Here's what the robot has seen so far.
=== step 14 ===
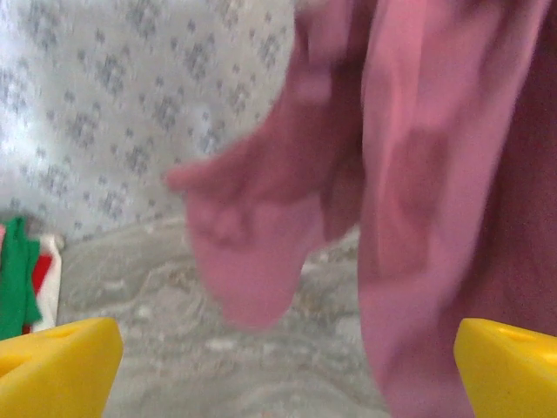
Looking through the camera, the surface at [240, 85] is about 21.2 in away.
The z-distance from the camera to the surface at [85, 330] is 3.2 in.
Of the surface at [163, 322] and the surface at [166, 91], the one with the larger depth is the surface at [166, 91].
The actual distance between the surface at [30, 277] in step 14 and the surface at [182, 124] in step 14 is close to 11.4 in.
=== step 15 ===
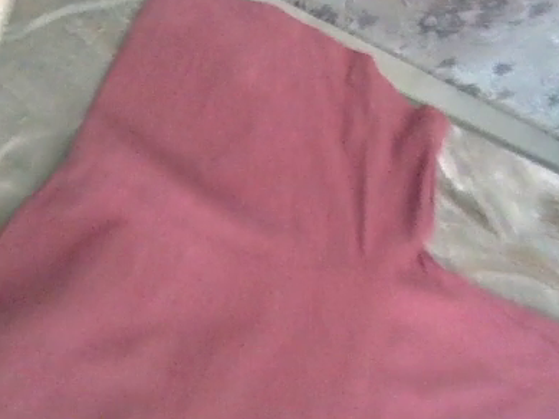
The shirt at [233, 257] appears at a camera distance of 9.6 in.
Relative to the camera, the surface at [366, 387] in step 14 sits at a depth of 13.6 in.
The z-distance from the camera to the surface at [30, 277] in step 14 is 16.9 in.
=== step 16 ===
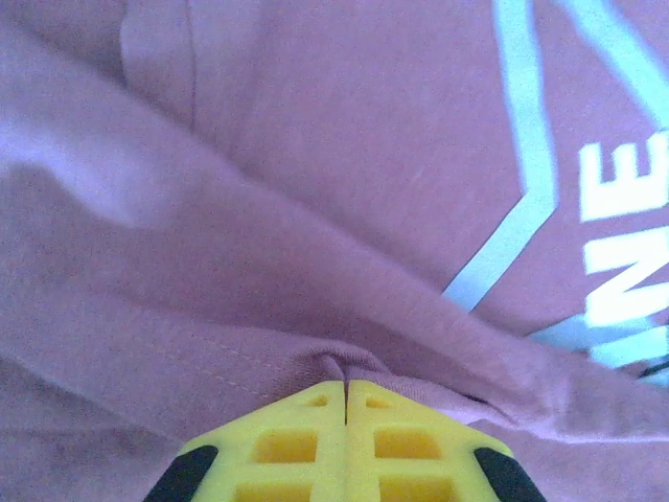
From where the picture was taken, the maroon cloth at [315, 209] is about 4.5 in away.
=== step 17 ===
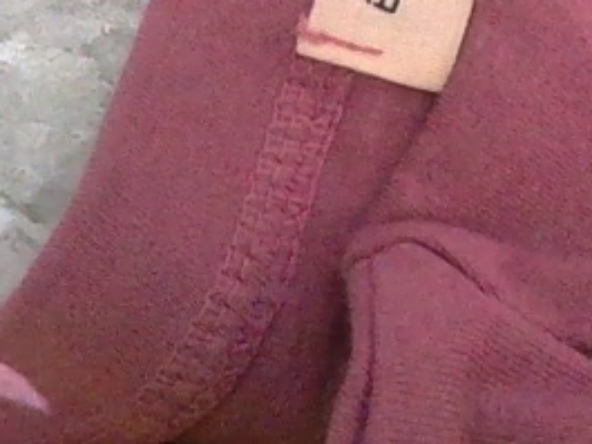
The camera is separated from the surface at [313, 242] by 3.6 in.
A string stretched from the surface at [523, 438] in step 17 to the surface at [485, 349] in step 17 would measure 0.4 in.
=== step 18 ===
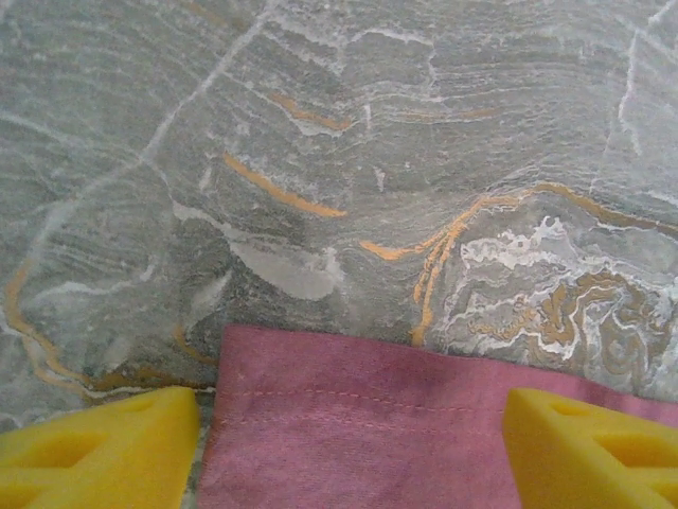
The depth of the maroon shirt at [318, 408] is 4.0 in.
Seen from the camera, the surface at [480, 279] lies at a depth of 4.4 in.
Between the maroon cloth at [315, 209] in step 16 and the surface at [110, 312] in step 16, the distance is 2.3 in.
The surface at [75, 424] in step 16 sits 4.2 in from the camera.
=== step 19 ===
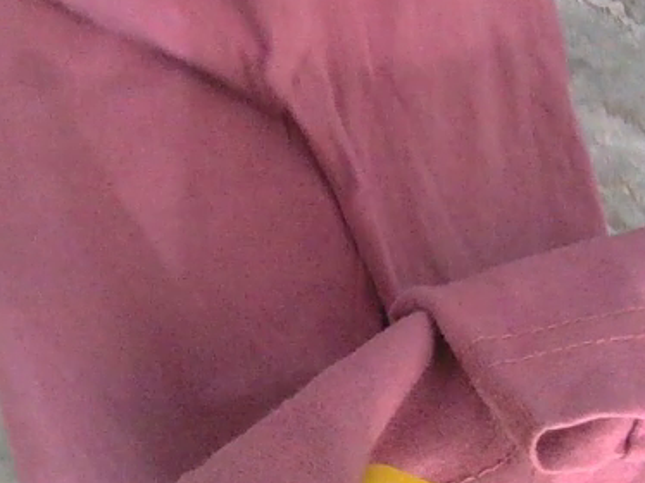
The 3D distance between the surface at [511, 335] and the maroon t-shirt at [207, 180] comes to 4.0 in.
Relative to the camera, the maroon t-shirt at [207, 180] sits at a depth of 7.3 in.
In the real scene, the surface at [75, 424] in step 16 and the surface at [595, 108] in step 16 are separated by 6.8 in, point to point.
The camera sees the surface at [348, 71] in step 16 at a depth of 4.4 in.
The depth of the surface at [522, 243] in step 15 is 13.7 in.
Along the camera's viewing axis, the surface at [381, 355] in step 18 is 4.2 in out.
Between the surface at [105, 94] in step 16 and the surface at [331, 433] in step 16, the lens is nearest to the surface at [331, 433] in step 16.
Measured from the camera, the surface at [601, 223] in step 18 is 4.8 in away.
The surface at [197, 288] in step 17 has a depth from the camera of 3.6 in.
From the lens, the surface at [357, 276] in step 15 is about 10.9 in away.
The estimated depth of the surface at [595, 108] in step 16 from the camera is 4.9 in.
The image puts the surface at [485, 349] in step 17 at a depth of 3.5 in.
